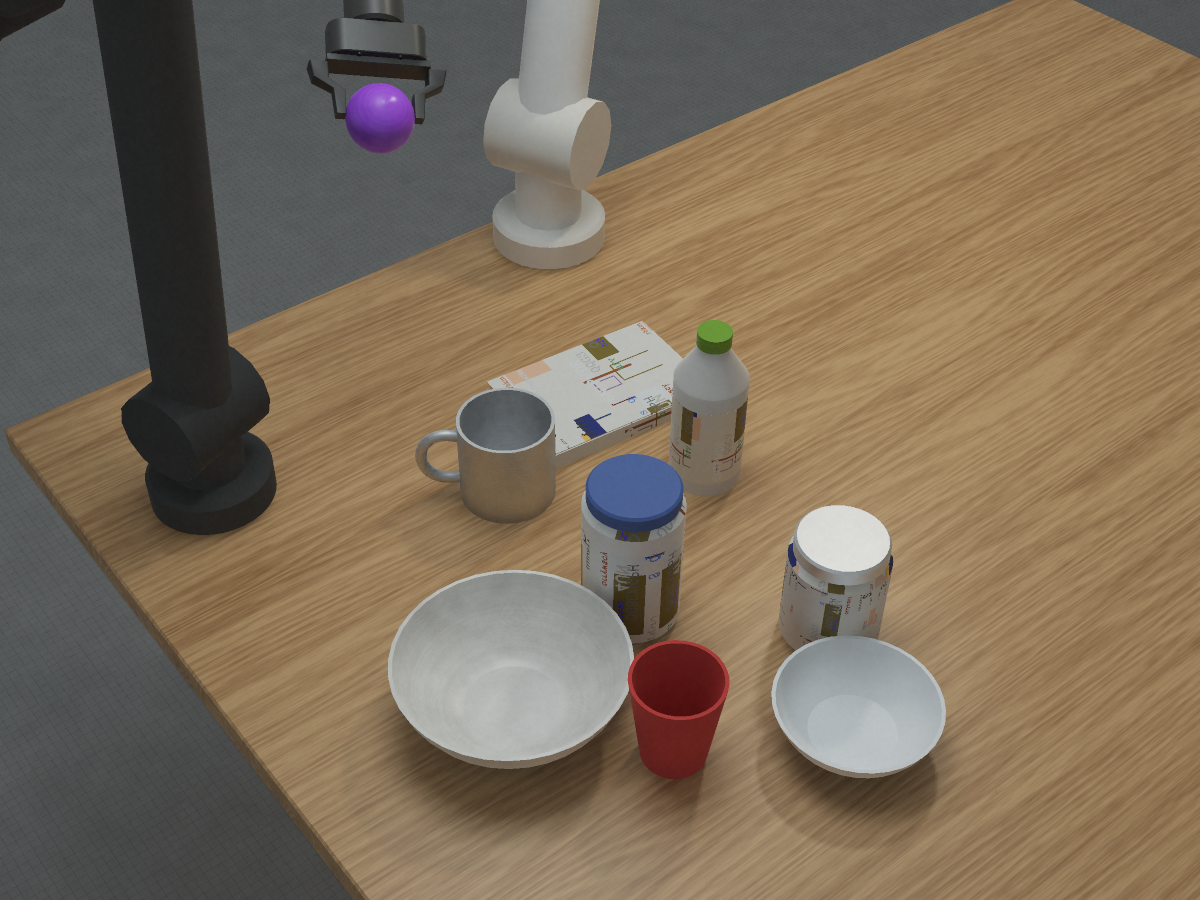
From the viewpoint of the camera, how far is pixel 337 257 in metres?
2.743

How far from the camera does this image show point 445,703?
1.189m

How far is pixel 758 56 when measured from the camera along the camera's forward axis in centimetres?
329.8

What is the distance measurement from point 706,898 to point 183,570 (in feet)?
1.710

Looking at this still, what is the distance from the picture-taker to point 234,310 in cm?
262.7

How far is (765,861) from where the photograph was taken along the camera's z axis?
43.24 inches

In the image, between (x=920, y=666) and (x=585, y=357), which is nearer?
(x=920, y=666)

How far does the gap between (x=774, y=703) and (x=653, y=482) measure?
0.188 m

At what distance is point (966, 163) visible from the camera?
70.09 inches

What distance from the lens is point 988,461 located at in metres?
1.409

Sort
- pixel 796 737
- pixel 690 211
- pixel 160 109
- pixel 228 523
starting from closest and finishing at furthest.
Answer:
pixel 160 109 < pixel 796 737 < pixel 228 523 < pixel 690 211

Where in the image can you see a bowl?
(858, 706)

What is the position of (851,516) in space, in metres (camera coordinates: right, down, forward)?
(0.195, 0.052, 1.205)

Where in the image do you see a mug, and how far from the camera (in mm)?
[495, 472], 1303 mm

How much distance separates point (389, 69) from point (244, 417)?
31.3 centimetres

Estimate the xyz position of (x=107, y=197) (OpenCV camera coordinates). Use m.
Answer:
(-0.912, -0.468, 2.874)

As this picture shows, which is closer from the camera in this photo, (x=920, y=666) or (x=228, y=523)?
(x=920, y=666)

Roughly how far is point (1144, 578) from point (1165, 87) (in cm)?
85.9

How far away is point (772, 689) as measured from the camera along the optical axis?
1162 mm
